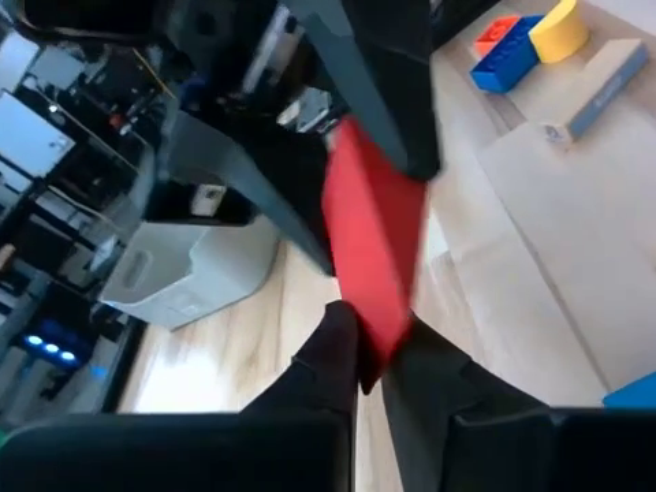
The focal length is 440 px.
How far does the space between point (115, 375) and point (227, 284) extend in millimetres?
208

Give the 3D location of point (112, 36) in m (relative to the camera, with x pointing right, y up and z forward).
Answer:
(-0.075, 0.073, 0.152)

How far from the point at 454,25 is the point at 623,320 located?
0.399 metres

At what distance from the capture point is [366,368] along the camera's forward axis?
95mm

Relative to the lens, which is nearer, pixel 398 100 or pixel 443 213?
pixel 398 100

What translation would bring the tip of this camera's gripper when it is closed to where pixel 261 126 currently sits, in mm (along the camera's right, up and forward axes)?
(-33, 62, 48)

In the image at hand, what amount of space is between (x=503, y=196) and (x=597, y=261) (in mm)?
84

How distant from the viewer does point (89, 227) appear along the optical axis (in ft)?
13.291

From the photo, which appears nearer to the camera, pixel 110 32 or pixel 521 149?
pixel 110 32

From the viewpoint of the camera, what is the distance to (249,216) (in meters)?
0.217

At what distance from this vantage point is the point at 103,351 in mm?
3054

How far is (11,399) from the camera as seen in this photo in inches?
120.68

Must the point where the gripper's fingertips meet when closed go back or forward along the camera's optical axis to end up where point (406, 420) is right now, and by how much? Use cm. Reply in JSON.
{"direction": "back", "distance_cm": 3.3}

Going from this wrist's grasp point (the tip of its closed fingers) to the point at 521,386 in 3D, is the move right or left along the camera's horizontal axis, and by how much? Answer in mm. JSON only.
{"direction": "right", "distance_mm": 84}

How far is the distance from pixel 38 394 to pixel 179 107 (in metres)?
3.802

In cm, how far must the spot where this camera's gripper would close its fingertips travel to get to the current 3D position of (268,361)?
26.2

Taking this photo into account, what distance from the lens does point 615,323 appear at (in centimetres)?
20.1

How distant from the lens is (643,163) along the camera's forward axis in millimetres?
242

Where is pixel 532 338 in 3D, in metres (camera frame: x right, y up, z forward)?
(0.103, -0.047, 0.223)

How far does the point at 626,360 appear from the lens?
18.9cm

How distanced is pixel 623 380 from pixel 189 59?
0.215m

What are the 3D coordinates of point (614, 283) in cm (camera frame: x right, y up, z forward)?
(13.7, -1.8, 21.2)

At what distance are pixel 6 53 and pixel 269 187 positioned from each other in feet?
14.553

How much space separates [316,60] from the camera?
168 mm

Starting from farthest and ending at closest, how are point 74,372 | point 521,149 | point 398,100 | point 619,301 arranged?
1. point 74,372
2. point 521,149
3. point 619,301
4. point 398,100

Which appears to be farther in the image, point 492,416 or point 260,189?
point 260,189

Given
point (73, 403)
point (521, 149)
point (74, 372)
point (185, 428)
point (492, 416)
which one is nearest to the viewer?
point (185, 428)
